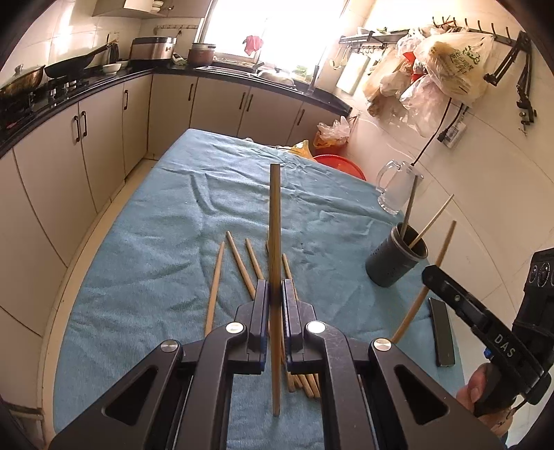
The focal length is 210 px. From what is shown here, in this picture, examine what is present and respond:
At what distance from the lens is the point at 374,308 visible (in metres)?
0.315

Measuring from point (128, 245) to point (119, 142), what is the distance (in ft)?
3.907

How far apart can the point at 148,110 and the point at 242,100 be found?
0.718m

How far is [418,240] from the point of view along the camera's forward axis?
1.081ft

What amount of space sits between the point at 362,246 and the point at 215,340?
15.78 inches

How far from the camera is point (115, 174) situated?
1049 mm

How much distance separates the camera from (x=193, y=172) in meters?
0.388

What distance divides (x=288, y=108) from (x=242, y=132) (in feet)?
1.216

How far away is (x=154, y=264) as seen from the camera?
0.241 meters

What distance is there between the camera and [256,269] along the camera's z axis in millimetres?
291

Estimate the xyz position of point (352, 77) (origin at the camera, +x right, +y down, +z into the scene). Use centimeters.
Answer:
(58.0, -116.0, 122.4)

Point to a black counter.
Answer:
[103, 78]

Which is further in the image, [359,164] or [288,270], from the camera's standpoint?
[359,164]

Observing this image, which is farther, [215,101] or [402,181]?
[215,101]

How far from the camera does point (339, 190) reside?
0.545 m

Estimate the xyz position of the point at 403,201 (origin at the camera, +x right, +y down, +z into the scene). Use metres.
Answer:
(0.386, -0.089, 0.553)

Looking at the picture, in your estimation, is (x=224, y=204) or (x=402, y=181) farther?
(x=402, y=181)

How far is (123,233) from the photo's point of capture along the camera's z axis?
0.248 meters
